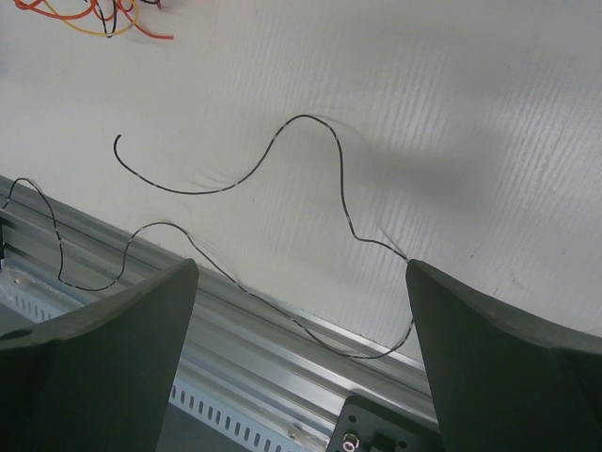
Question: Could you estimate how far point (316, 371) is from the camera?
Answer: The camera is 0.293 meters from point (316, 371).

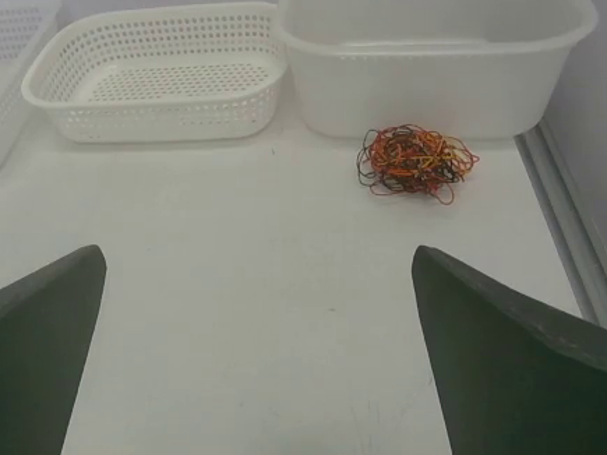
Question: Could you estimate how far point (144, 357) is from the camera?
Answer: The camera is 0.516 meters from point (144, 357).

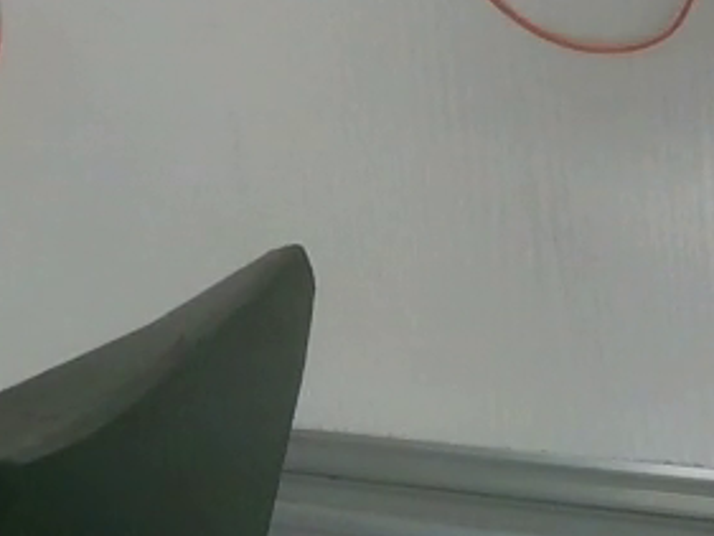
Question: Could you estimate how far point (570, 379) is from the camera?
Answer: The camera is 0.364 meters from point (570, 379).

